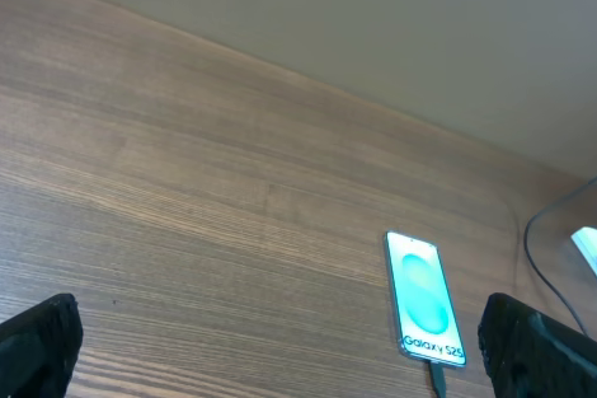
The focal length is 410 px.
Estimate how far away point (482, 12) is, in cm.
61.2
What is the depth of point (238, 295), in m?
0.355
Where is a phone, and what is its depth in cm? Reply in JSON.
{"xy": [431, 342], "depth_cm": 38.8}
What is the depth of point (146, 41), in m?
0.582
